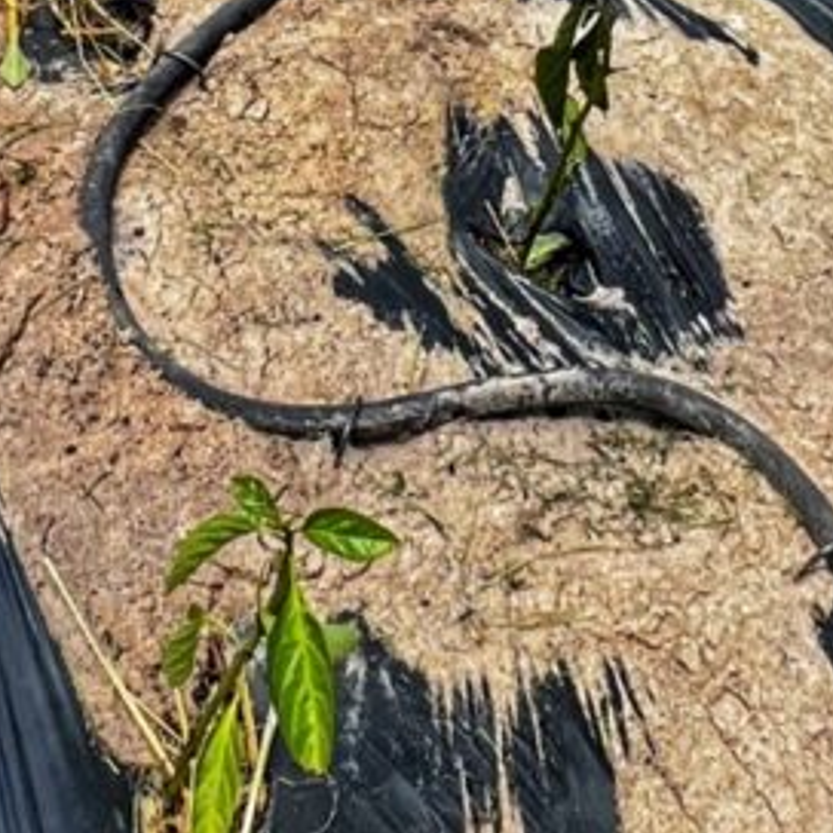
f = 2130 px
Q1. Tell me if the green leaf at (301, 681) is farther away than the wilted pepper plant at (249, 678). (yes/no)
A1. No

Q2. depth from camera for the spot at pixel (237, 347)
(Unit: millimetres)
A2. About 1010 millimetres

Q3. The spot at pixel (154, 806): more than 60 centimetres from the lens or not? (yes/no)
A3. Yes

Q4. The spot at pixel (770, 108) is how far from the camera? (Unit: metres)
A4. About 1.191 metres

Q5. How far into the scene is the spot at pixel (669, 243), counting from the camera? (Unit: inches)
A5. About 43.5 inches

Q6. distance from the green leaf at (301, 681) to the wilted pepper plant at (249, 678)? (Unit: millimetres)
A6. About 130 millimetres

